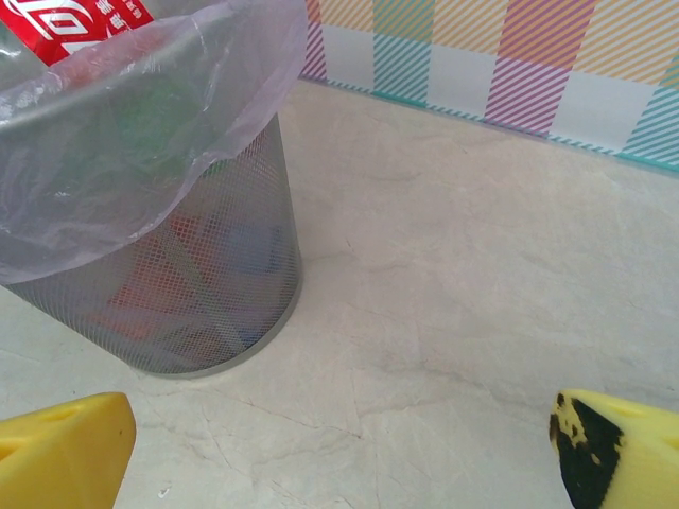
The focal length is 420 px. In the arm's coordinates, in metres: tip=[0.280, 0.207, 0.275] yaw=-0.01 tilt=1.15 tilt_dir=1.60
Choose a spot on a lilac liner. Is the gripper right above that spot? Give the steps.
Lilac liner: at (159, 127)
Going straight down, the gripper lands: below the picture
Error right in the picture: about -0.072 m
Error up in the picture: about 0.113 m
Picture right, in the arm's axes = (cos(yaw), sin(yaw)) = (cos(-0.01), sin(-0.01)) = (1.000, -0.010)
Picture up, in the arm's axes = (-sin(yaw), cos(yaw)) = (0.010, 1.000)
Move = error right * picture right + error up * picture up = -0.072 * (1.000, -0.010) + 0.113 * (0.010, 1.000) = (-0.071, 0.114) m
Goal = tip + move = (0.280, 0.207) + (-0.071, 0.114) = (0.209, 0.321) m
Length of the move = sqrt((-0.071)^2 + 0.114^2) = 0.134 m
Lined up (within 0.02 m)? 0.134 >= 0.02, so no
